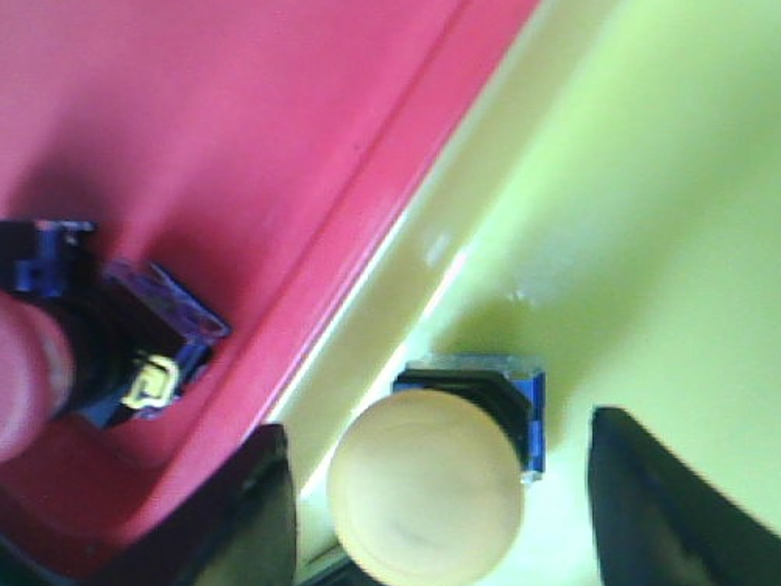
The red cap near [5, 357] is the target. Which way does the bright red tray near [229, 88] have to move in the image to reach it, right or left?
left
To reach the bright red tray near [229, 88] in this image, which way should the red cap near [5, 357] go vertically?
up
